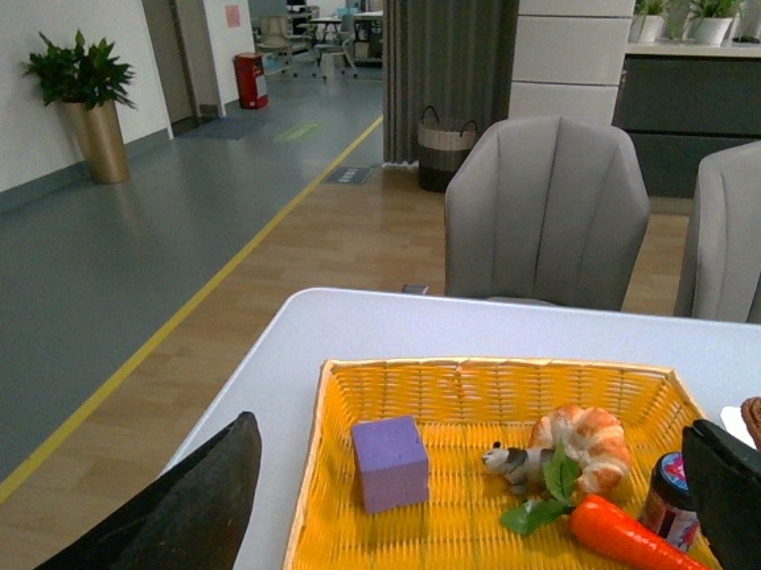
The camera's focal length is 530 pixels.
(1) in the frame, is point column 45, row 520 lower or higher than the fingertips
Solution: lower
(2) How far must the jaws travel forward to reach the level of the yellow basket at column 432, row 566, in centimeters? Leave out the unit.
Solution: 19.6
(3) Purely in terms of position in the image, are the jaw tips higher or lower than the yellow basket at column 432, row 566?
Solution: higher
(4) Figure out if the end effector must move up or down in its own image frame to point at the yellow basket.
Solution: down
